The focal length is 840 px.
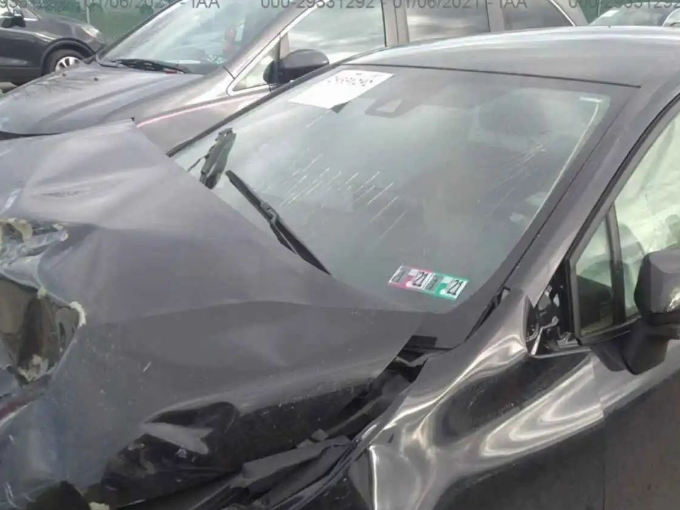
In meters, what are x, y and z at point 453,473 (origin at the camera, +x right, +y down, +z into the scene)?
(0.24, 0.46, 1.73)

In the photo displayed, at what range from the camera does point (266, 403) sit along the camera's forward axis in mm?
1737

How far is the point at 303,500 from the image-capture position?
1.61 metres

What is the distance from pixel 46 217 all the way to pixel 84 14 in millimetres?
18819

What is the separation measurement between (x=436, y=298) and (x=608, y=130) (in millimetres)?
682

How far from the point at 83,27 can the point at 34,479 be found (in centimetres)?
1315

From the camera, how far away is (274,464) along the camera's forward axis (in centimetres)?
170

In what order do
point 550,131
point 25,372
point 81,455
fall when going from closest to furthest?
point 81,455
point 25,372
point 550,131

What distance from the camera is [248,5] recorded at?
21.3 feet

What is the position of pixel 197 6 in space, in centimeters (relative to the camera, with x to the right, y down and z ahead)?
(-112, -197, 699)

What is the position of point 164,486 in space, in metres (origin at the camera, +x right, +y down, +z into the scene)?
(-0.34, 0.45, 1.65)

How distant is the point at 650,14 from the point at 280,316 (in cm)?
1650

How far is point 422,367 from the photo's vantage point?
6.00 ft

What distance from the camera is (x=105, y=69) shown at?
655 cm

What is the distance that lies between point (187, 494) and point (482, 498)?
0.62m

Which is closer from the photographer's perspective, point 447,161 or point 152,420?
point 152,420

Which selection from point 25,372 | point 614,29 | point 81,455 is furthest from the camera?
point 614,29

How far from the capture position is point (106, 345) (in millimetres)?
1831

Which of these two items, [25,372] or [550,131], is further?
[550,131]

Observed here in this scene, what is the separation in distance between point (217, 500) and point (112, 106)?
4353 mm

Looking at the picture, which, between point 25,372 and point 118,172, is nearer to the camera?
point 25,372

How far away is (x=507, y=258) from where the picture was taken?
6.68 ft

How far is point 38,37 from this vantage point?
12916 millimetres
